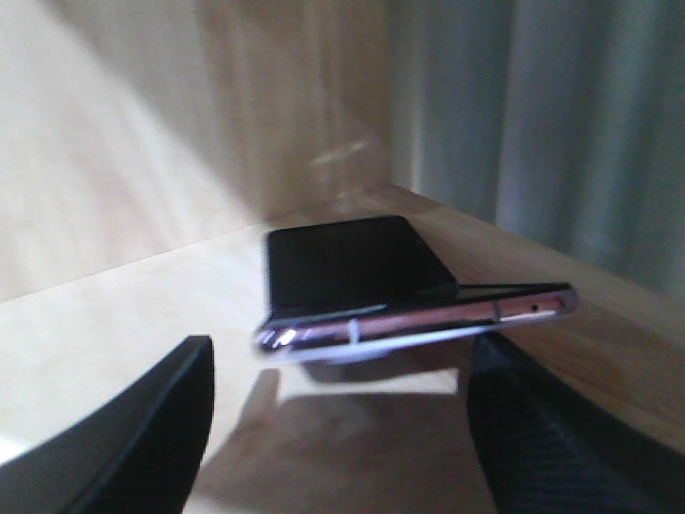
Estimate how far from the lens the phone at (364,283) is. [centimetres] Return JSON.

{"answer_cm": 24.1}

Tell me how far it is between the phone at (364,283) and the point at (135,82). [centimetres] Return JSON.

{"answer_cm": 13.4}

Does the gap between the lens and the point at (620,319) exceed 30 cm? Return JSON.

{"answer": false}

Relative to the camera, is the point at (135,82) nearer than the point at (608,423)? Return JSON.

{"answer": false}

